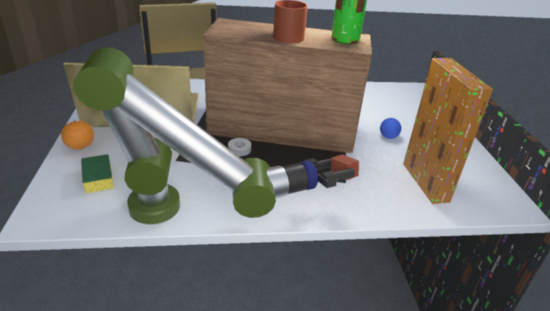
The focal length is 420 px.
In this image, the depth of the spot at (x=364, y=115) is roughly 57.4 inches.
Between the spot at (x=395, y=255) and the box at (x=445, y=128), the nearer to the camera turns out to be the box at (x=445, y=128).
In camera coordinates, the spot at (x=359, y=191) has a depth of 43.7 inches.
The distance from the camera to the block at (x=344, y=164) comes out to 38.3 inches.
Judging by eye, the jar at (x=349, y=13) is 42.6 inches from the camera.
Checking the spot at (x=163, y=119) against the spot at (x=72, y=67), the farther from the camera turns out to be the spot at (x=72, y=67).
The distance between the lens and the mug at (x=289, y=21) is 42.5 inches.
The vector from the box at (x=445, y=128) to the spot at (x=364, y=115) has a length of 18.6 inches.
